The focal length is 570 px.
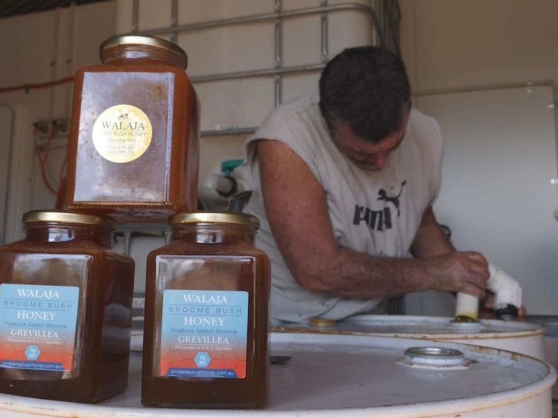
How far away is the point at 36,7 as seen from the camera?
330 centimetres

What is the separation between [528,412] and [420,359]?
16cm

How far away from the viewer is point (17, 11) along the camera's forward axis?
335 centimetres

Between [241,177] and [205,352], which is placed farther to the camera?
[241,177]

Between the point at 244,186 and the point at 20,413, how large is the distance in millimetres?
1452

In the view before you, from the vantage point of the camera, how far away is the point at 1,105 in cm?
302

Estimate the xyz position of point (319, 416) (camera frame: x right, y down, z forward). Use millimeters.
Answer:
(25, 128, 353)

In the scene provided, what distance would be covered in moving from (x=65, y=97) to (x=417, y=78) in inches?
69.0

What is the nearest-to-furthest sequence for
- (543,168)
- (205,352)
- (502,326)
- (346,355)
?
(205,352), (346,355), (502,326), (543,168)

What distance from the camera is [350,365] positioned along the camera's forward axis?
61cm

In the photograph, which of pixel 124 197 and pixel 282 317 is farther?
pixel 282 317

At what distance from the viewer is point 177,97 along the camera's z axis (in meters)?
0.46

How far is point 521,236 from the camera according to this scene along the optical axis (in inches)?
86.7

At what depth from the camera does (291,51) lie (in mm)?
1873

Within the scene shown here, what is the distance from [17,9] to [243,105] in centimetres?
215

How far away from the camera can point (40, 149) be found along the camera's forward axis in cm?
291

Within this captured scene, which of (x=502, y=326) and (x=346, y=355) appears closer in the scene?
(x=346, y=355)

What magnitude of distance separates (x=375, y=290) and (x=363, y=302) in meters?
0.05

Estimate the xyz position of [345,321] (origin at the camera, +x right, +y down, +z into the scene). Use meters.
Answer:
(0.15, 0.25, 1.26)

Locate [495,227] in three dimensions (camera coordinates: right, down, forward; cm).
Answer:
(85, 7, 223)

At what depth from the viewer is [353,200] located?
1.32 metres

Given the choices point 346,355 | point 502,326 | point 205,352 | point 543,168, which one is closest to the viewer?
point 205,352

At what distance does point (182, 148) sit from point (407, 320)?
89 centimetres
